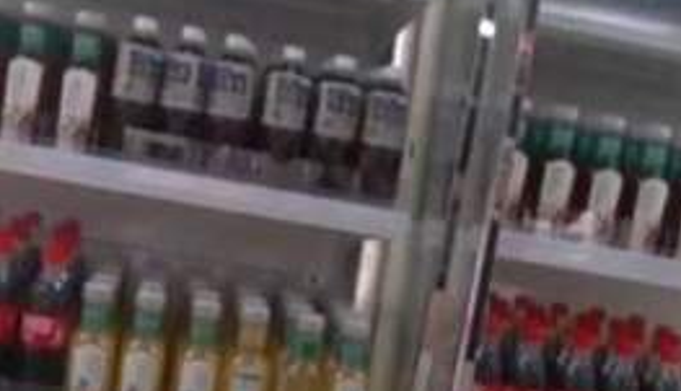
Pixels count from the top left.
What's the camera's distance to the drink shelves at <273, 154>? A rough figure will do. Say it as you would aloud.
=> four feet
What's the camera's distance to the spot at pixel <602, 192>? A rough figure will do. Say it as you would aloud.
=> four feet
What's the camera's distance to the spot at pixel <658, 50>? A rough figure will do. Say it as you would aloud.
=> four feet
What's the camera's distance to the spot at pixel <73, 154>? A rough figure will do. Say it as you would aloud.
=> four feet
